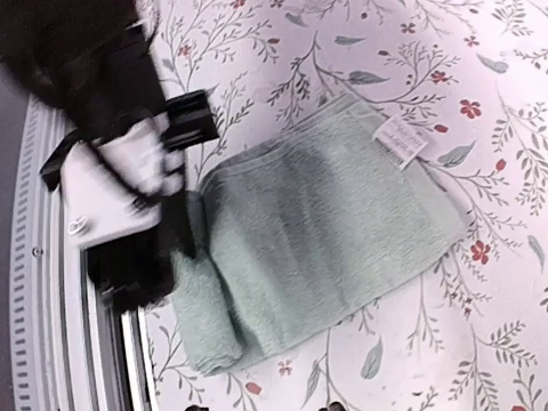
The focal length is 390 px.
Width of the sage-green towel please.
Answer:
18.9 cm
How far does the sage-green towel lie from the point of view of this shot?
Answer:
25.6 cm
